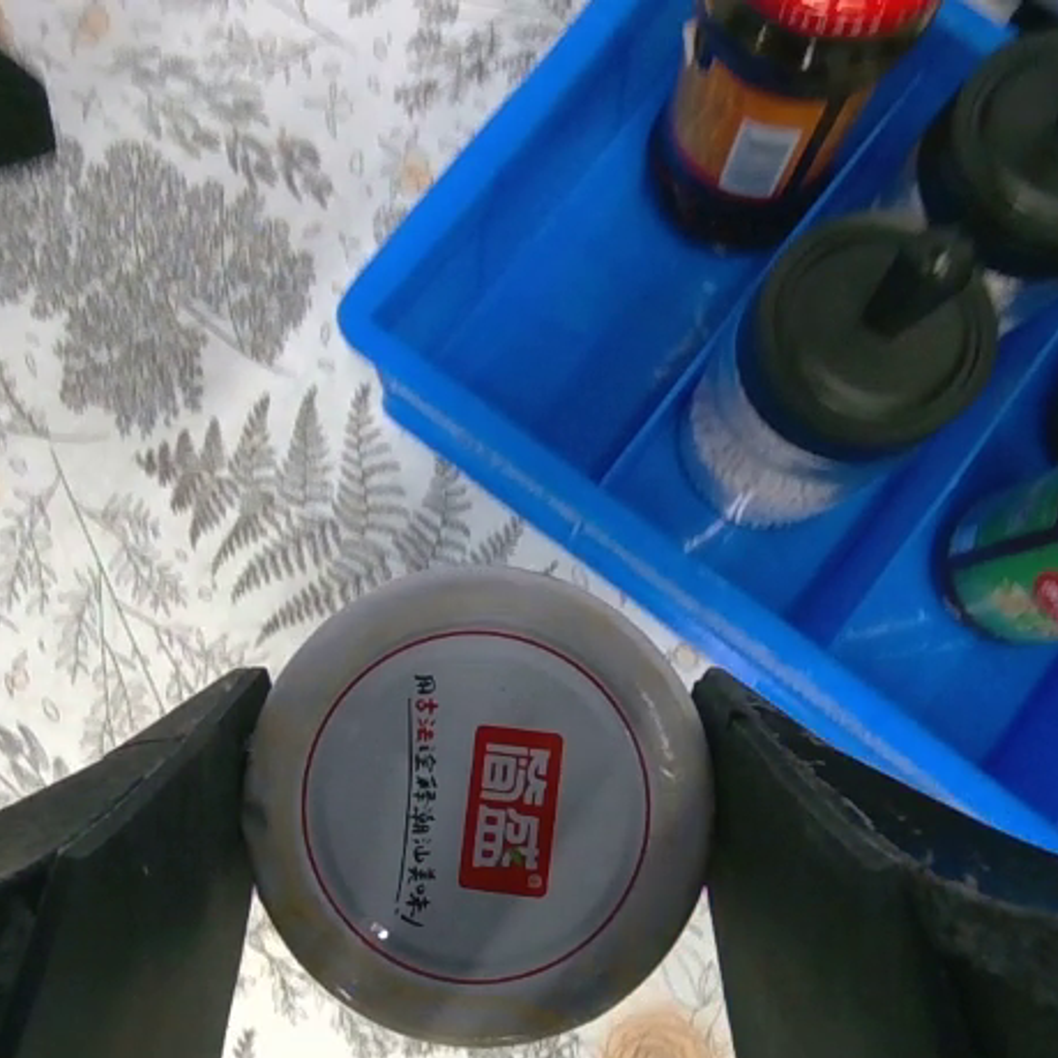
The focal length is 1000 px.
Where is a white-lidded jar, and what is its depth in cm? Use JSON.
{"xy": [478, 777], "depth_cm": 12.5}
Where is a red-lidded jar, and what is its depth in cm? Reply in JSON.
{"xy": [789, 58], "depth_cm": 25.6}
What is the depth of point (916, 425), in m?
0.249
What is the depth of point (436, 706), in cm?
12.7
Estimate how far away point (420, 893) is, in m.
0.124
